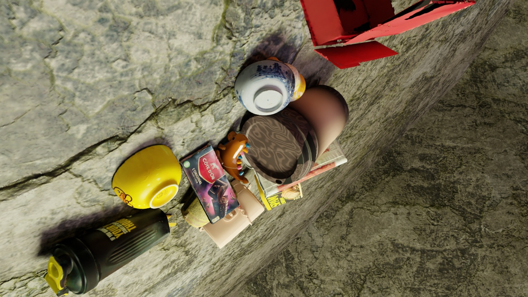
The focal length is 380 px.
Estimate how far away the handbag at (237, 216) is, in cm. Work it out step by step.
Edge pixels: (252, 192), (211, 238)
Actual span ~ 16.9 cm
Apparent span = sqrt((252 - 211)**2 + (238 - 192)**2) = 62 px
Depth = focal length * actual span / apparent span = 380 * 16.9 / 62 = 103.6 cm
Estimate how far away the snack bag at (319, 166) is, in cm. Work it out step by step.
Edge pixels: (261, 184), (343, 151)
Actual span ~ 21.8 cm
Apparent span = sqrt((343 - 261)**2 + (184 - 151)**2) = 88 px
Depth = focal length * actual span / apparent span = 380 * 21.8 / 88 = 94.1 cm
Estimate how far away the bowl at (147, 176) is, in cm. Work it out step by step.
Edge pixels: (112, 176), (181, 176)
Actual span ~ 11.8 cm
Apparent span = 181 - 112 = 69 px
Depth = focal length * actual span / apparent span = 380 * 11.8 / 69 = 65.0 cm
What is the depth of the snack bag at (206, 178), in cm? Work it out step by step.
Edge pixels: (195, 152), (225, 215)
Actual span ~ 14.3 cm
Apparent span = sqrt((225 - 195)**2 + (215 - 152)**2) = 70 px
Depth = focal length * actual span / apparent span = 380 * 14.3 / 70 = 77.6 cm
